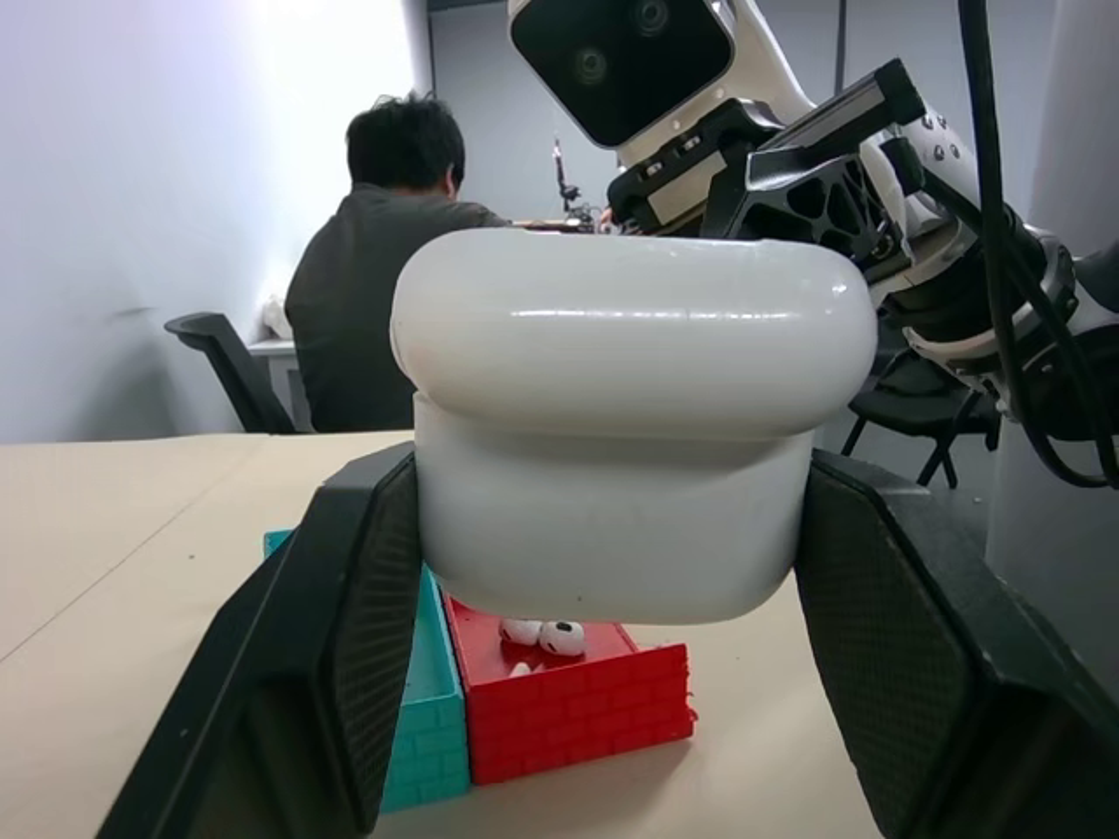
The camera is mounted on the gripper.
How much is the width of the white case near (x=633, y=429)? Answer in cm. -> That'd be about 5.0 cm.
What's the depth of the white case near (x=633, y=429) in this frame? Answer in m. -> 0.080 m.
